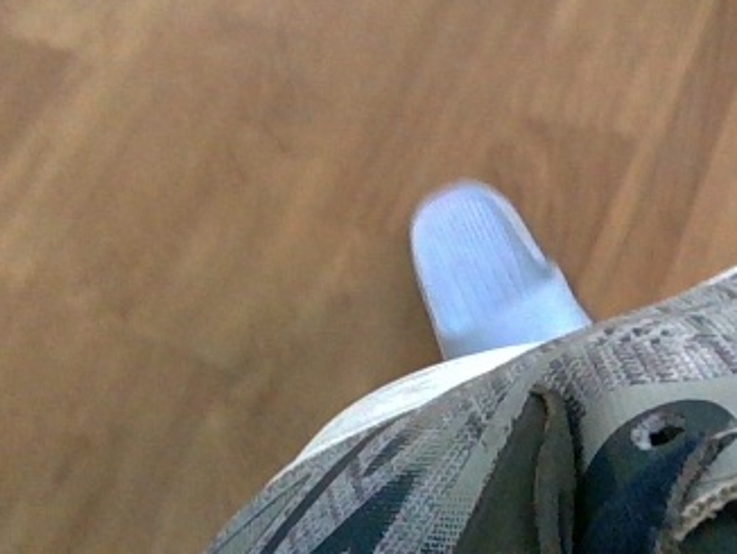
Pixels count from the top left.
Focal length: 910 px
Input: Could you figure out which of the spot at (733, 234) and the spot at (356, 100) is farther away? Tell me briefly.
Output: The spot at (356, 100) is the more distant one.
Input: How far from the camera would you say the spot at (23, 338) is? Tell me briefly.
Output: Estimated at 29.6 inches.
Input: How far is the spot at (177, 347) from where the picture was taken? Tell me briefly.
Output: It's 27.4 inches away.
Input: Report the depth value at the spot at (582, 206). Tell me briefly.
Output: It's about 24.0 inches away.
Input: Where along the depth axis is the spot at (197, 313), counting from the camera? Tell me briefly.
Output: 27.6 inches or so.
